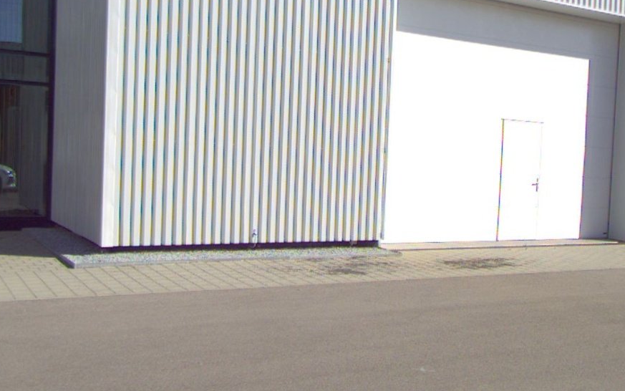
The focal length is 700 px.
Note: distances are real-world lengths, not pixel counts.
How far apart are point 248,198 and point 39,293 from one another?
4.10 metres

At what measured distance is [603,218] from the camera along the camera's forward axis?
15401 mm

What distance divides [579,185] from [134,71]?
9.89 m

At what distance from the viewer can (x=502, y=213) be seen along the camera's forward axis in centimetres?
1395

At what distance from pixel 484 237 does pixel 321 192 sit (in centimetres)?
394

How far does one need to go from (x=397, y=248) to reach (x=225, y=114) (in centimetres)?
337

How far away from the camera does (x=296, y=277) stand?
8.26 m

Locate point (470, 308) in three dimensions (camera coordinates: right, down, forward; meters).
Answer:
(1.62, 1.12, 7.37)

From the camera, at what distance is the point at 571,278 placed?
9441mm

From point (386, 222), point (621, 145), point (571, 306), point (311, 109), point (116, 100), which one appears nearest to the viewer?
point (571, 306)

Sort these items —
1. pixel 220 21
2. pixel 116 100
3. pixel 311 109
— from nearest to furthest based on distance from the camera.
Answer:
pixel 116 100 → pixel 220 21 → pixel 311 109

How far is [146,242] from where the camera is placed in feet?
32.0

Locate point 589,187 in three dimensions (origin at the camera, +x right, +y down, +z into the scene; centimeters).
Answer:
(585, -16, 1523)

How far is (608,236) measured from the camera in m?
14.5

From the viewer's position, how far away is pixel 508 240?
509 inches

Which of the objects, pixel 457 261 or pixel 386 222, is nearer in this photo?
pixel 457 261

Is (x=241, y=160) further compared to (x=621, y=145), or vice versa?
(x=621, y=145)

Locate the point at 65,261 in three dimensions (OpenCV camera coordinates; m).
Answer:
(-3.06, 0.77, 8.59)

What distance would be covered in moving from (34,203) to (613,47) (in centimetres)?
1214

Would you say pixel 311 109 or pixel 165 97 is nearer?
pixel 165 97

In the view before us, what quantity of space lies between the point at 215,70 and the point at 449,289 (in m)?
4.38

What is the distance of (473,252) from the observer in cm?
1127

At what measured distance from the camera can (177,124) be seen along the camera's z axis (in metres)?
9.69
